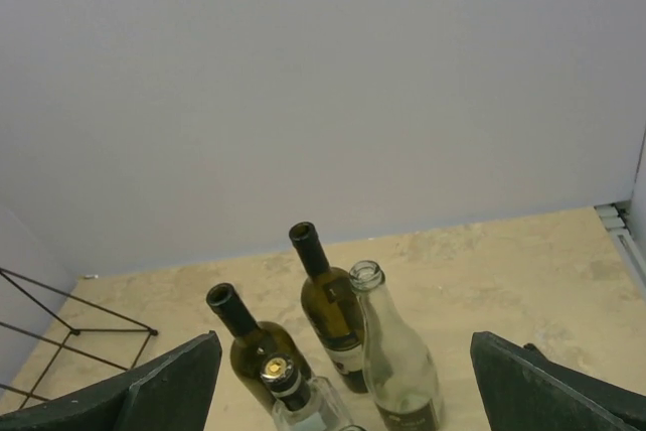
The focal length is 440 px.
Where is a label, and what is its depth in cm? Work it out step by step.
Position in the image: (411, 426)
Opposite edges: (385, 423), (437, 419)
Size in pixels = sqrt((437 - 385)^2 + (423 - 419)^2) = 52 px
True size: about 6.2 cm
Depth = focal length * true size / size in pixels = 440 * 6.2 / 52 = 52.5 cm
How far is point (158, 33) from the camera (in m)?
0.631
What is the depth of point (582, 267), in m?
0.689
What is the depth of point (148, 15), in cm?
61.4
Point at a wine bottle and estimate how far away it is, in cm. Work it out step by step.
Position in the image: (401, 377)
Opposite edges: (365, 359), (421, 340)
Size in pixels = sqrt((421 - 365)^2 + (359 - 340)^2) = 59 px
True size: about 6.4 cm
Depth = focal length * true size / size in pixels = 440 * 6.4 / 59 = 47.7 cm
